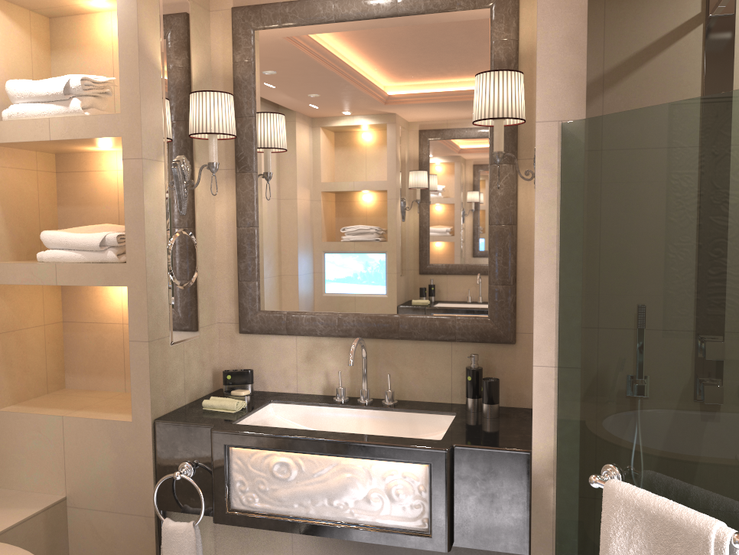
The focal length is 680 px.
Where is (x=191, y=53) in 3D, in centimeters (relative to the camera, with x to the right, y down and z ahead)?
(-69, -87, 265)

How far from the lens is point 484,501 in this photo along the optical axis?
2.10m

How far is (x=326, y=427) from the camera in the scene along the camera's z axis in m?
2.61

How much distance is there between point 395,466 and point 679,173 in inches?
110

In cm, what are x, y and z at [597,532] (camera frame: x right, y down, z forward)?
(118, 131, 348)

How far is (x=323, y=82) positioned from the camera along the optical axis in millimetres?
2647

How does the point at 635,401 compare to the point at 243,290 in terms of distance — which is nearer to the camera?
the point at 243,290

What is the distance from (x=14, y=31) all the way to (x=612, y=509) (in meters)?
2.71

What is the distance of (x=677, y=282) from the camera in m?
3.85

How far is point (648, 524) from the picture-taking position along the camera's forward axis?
1.43 metres

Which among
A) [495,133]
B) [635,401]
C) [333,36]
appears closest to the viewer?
[495,133]

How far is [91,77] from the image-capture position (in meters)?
2.53

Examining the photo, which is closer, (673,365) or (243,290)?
(243,290)

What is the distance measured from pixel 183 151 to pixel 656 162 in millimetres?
2801

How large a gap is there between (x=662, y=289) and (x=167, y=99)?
2849mm

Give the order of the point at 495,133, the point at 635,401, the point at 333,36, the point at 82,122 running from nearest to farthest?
the point at 495,133 → the point at 82,122 → the point at 333,36 → the point at 635,401

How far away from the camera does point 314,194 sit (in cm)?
269

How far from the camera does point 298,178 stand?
271 centimetres

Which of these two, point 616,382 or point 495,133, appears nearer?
point 495,133

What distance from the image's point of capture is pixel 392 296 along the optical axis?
2.63 meters

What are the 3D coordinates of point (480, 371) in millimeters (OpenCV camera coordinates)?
(404, 344, 2477)

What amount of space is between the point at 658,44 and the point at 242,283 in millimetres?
1781

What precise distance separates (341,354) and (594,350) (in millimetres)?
1729
